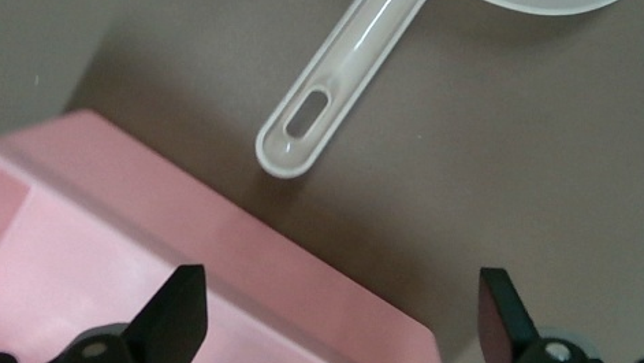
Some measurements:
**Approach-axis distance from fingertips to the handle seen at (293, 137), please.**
Around 0.118 m to go.

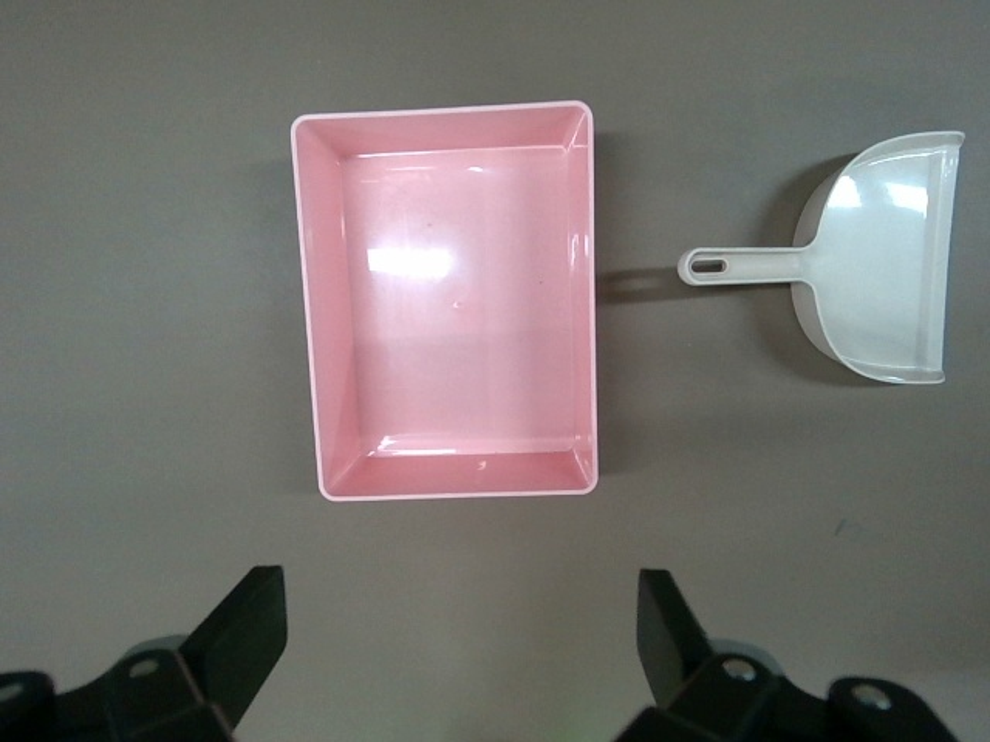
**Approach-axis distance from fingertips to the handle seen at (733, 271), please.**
Around 0.371 m to go.

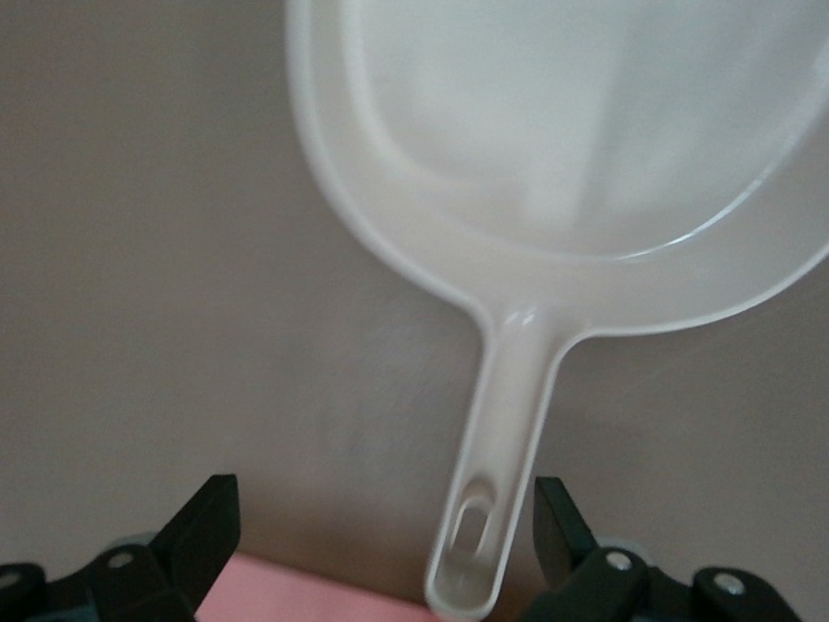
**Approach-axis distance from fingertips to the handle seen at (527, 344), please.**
Around 0.095 m to go.

